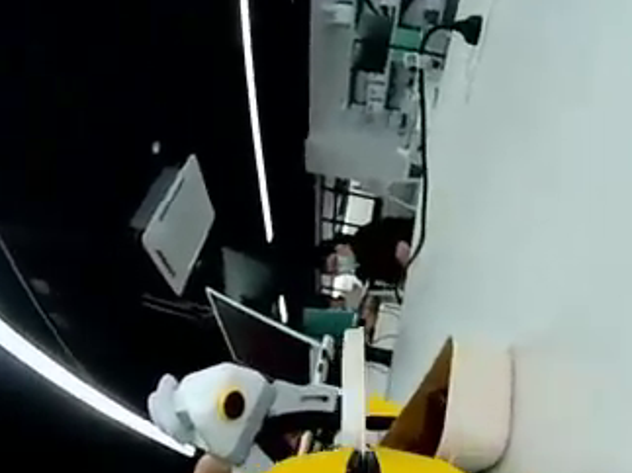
As the crow flies, the surface at (114, 434) to the surface at (130, 448) is 1 ft.
The surface at (351, 53) appears at a camera distance of 17 ft.
The depth at the surface at (130, 448) is 11 ft.
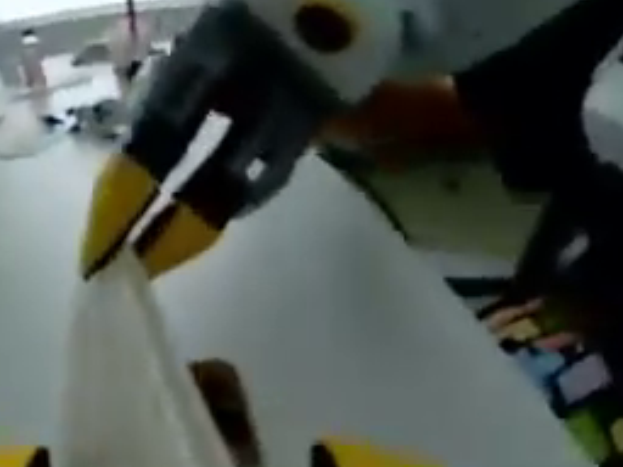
As the crow flies, the surface at (509, 23) to the surface at (412, 108) is 9 ft.
The surface at (458, 324) appears at a camera distance of 1 ft.
The depth at the surface at (446, 366) is 1 ft.
